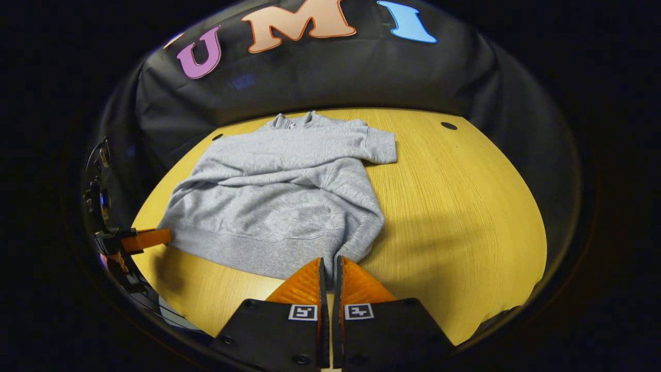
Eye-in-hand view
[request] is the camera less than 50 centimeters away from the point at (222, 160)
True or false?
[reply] True.
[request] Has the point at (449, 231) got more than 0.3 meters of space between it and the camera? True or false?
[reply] False.
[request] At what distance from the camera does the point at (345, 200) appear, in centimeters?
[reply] About 22.6 centimeters.
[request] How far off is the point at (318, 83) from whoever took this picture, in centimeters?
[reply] About 47.2 centimeters.
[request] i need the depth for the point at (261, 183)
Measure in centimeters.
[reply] About 26.8 centimeters.
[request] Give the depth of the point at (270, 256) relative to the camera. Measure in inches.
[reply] About 7.4 inches.
